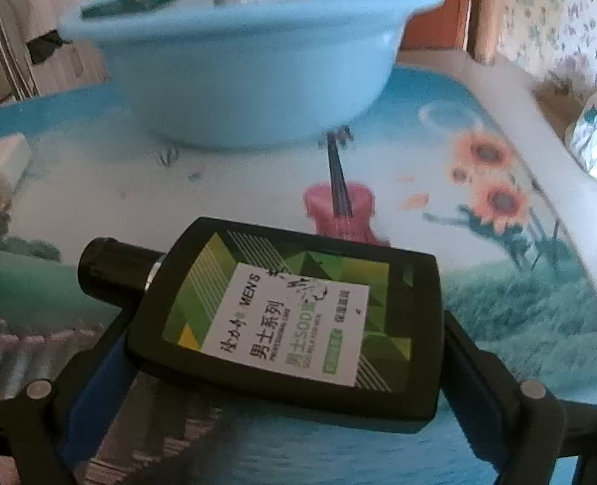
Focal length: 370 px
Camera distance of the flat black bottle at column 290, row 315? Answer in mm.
It's about 98 millimetres away.
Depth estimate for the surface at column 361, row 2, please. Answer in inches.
That's 5 inches.
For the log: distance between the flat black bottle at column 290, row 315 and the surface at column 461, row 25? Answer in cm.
My estimate is 207 centimetres.
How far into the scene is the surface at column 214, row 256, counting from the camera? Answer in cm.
Depth: 11 centimetres.
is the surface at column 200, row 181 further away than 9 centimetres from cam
yes
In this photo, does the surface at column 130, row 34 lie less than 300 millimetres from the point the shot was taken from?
yes
